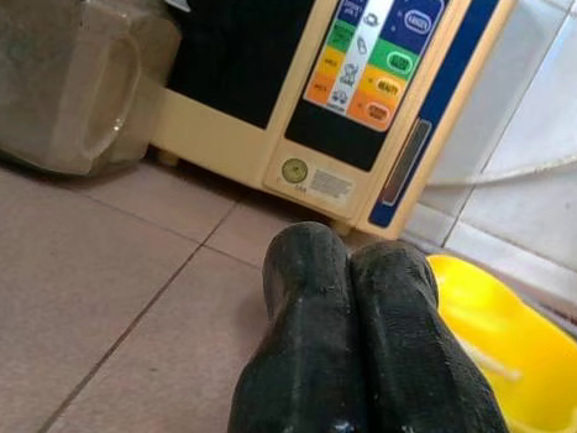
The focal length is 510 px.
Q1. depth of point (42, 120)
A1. About 27.5cm from the camera.

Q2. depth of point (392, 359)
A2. About 6.3cm from the camera.

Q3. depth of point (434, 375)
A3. About 6.0cm from the camera.

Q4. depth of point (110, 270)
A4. About 23.5cm from the camera.

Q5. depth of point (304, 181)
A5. About 38.0cm from the camera.

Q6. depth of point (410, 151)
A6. About 37.5cm from the camera.

